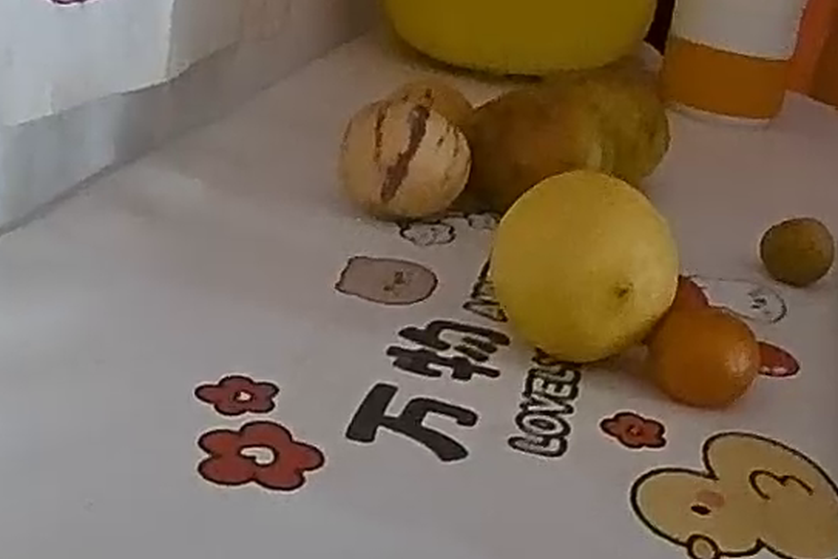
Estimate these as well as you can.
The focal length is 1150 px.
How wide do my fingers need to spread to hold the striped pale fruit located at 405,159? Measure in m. Something like 0.05 m.
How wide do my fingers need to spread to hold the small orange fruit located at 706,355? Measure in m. Something like 0.03 m.
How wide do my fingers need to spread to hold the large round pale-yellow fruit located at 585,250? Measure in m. Something like 0.05 m.
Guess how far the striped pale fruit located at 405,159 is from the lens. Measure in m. Roughly 0.41 m from the viewpoint.
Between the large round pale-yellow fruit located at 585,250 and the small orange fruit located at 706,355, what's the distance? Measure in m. It's about 0.05 m.
